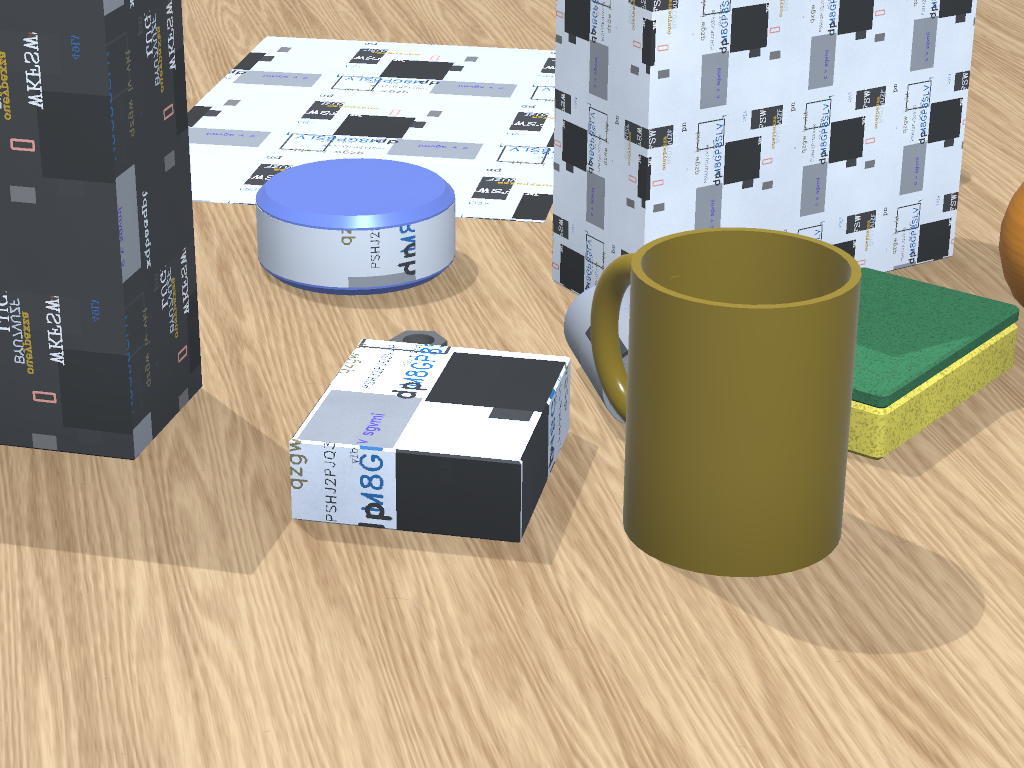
Input: hey which is further back, the can at (355, 226) or the mug at (732, 395)
Output: The can.
Input: From the camera's point of view, which is nearer: the box at (432, 440) or the surface at (391, 3)?
Output: The box at (432, 440).
Input: Depth to the surface at (740, 238), please. Answer in millimeters. Roughly is fine. Spell it out.
Output: Seven hundred ten millimetres.
Input: Relative to the camera, is the surface at (459, 111) farther off than the surface at (51, 323)? Yes or no?
Output: Yes.
Input: From where this photo was taken, how far away is the surface at (969, 262) in millimeters? Roughly is fine. Spell it out.
Output: Nine hundred forty-four millimetres.
Input: Determine whether the surface at (183, 120) is positioned at a distance of less than 2000 millimetres from the camera. Yes or no?
Output: Yes.
Input: how far the can at (355, 226) from the box at (432, 440)
Answer in millimeters. Roughly is fine. Spell it out.
Output: Two hundred four millimetres.
Input: how far away is the surface at (656, 385) from the camera in this shot
Answer in millimeters. Roughly is fine. Spell it out.
Output: Six hundred seventy-one millimetres.
